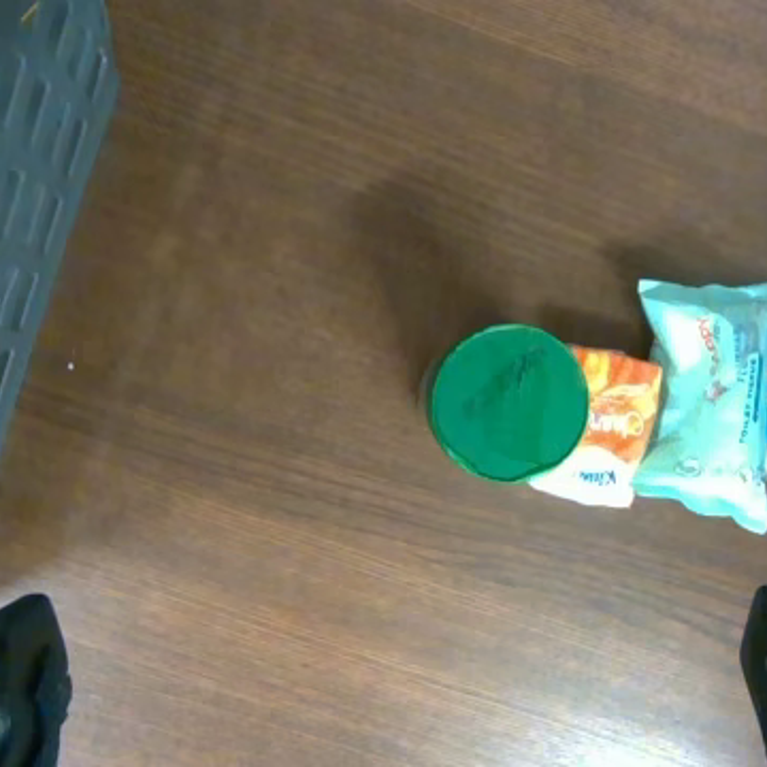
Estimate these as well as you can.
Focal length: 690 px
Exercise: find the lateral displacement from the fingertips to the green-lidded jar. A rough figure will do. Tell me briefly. Around 0.04 metres right.
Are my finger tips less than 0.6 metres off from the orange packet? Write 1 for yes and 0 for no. 1
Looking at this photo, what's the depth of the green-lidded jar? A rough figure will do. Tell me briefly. Approximately 0.29 metres.
